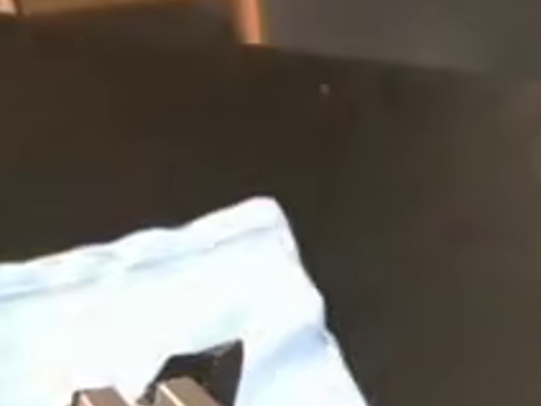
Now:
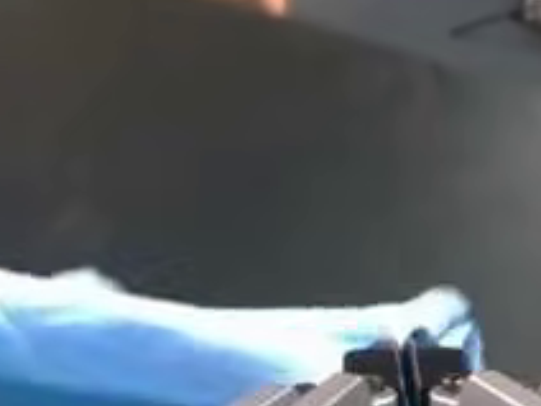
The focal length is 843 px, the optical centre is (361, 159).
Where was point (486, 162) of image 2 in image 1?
[444, 190]
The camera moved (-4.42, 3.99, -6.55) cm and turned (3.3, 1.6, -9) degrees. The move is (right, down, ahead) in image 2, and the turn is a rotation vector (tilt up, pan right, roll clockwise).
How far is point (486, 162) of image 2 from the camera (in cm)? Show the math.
Match in image 1: (444, 190)
Lens distortion: small
Without the rotation = (444, 190) rotated by (-3.3, -1.6, 9) degrees = (411, 249)
Parallax in y = 249 - 162 = 87 px
Pixels from centre = 249 - 159 = 90 px
Depth = (focal length × move down - pixels from centre × move ahead) / parallax = (843 × 3.99 - 90 × (-6.55)) / 87 = (3363.57 - (-589.5)) / 87 = 3953.07 / 87 = 45.4 cm
